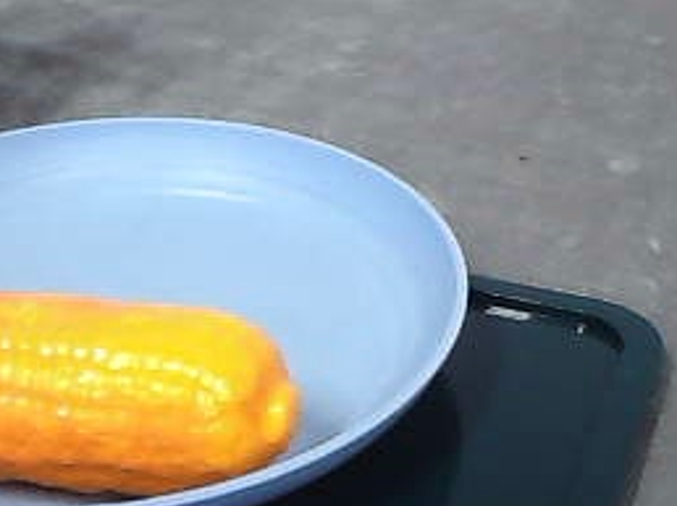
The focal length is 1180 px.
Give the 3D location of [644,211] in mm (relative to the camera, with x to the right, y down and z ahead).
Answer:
(116, -16, 443)

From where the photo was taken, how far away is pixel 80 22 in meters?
0.60

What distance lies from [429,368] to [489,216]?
0.15 metres

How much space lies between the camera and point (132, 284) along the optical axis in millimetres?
383

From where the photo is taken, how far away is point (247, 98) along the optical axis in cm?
52.9

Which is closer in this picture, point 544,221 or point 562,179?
point 544,221

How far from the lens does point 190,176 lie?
1.381 ft

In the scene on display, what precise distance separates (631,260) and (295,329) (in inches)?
5.03

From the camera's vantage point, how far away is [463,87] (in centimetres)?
54.1

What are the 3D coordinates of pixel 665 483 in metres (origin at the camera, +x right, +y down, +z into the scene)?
(0.088, 0.062, 0.311)

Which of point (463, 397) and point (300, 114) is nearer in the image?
point (463, 397)

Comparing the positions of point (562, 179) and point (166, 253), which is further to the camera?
point (562, 179)

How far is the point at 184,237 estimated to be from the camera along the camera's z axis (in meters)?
0.41

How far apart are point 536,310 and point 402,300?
0.04m

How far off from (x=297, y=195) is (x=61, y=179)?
0.08m

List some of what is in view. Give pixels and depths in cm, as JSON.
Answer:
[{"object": "plate", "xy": [234, 218], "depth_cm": 41.1}]

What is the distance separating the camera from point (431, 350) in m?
0.32

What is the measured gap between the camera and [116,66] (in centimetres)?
55.6
